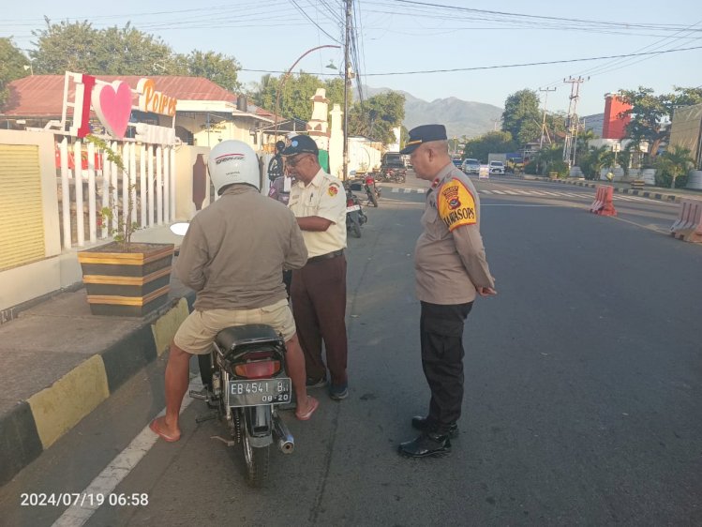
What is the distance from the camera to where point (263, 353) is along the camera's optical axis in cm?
283

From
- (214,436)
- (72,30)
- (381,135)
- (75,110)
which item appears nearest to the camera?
(214,436)

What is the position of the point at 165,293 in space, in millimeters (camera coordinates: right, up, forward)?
(-1720, -282, 5415)

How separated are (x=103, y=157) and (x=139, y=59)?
174 feet

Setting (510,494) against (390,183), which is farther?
(390,183)

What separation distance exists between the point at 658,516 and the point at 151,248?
4432 millimetres

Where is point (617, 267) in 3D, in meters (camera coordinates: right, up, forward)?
(4.21, -0.07, 9.23)

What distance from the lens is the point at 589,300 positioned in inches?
278

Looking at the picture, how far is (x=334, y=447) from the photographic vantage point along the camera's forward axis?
3.37m

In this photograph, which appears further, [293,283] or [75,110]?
[75,110]

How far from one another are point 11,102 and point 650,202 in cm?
3066

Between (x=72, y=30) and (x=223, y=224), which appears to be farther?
(x=72, y=30)

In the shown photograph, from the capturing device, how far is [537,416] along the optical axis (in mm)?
3823

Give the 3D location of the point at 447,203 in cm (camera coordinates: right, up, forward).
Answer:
(50, 32, 305)

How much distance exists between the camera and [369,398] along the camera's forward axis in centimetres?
410

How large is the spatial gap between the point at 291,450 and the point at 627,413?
2.39 meters

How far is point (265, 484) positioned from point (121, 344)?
1.96 meters

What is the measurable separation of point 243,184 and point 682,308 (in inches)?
233

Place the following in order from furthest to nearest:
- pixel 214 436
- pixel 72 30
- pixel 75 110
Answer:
pixel 72 30 → pixel 75 110 → pixel 214 436

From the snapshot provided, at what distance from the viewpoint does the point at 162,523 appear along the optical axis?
2.63 meters

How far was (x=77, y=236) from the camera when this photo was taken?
20.2 feet

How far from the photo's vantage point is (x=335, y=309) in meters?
3.98

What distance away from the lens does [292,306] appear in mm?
4094
